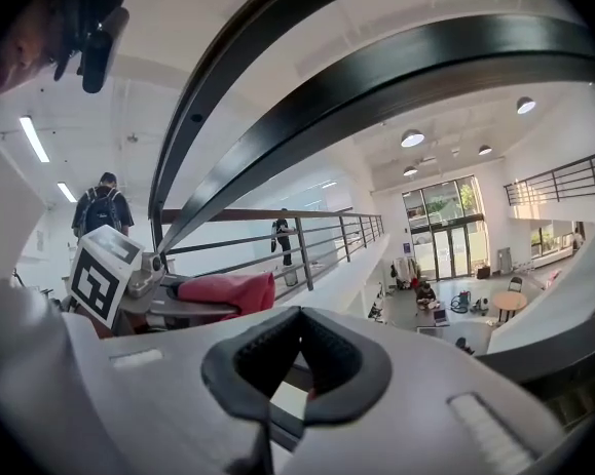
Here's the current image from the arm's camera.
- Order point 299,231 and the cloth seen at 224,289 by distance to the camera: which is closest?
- The cloth seen at 224,289.
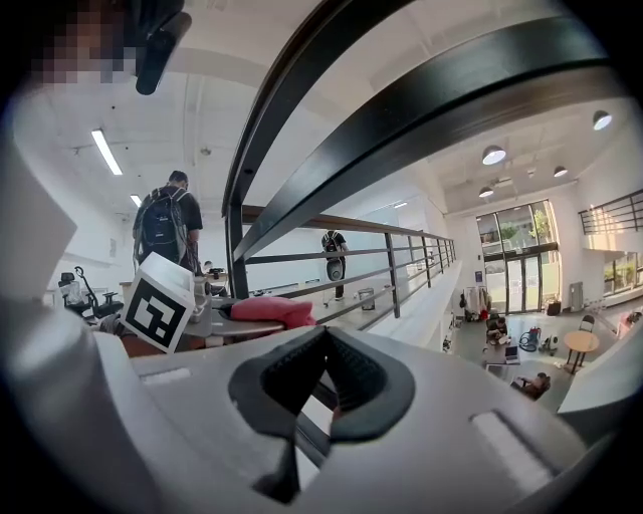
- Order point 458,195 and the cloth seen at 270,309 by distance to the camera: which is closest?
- The cloth seen at 270,309.
